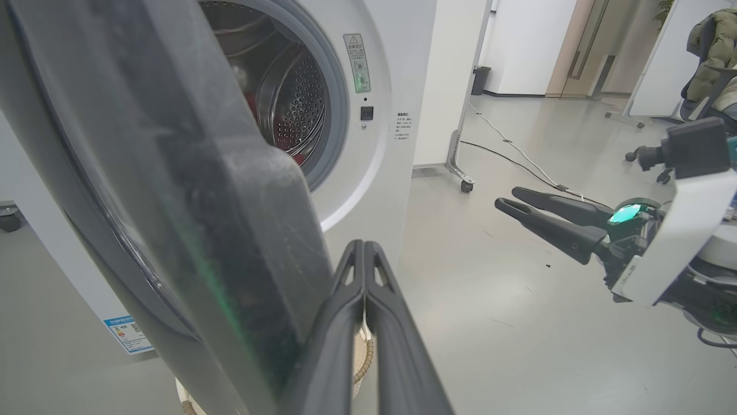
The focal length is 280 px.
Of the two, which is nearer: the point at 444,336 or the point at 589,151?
the point at 444,336

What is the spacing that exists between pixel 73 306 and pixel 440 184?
1189mm

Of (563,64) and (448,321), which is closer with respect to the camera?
(448,321)

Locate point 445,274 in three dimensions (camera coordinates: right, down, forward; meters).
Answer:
(0.213, 0.202, 0.771)

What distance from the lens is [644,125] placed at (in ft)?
8.236

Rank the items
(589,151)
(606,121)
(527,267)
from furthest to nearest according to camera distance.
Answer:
(606,121) > (589,151) > (527,267)

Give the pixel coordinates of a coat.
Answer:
[714, 52]

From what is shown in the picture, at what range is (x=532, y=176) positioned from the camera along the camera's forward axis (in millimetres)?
1386

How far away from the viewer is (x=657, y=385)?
0.532 meters

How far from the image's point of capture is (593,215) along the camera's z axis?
24.9 centimetres

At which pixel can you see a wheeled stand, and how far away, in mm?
(460, 173), 1219 mm

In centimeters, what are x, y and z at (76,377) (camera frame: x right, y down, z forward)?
(-51.9, 31.8, 47.2)

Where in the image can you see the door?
(173, 202)

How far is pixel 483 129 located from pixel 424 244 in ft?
4.624

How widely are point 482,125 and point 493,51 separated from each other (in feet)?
3.754

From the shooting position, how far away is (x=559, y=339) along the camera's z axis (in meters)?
0.616

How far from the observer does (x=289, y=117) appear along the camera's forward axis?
68.9cm

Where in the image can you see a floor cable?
(519,165)

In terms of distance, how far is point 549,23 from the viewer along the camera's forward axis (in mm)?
2497

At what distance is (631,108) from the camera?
268.2 centimetres

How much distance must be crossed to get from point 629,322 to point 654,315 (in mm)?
90
